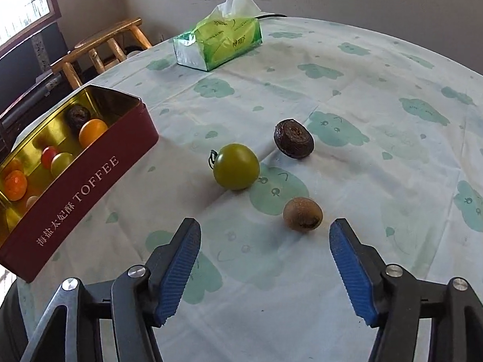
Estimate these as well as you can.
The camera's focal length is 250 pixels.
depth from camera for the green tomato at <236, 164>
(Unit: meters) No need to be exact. 0.18m
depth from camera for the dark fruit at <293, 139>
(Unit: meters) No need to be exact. 0.21m
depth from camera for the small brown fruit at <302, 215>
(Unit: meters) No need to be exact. 0.16m
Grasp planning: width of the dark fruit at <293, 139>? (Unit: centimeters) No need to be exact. 4cm
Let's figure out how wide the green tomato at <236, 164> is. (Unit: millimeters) 36mm
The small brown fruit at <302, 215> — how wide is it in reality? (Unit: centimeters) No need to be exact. 3cm
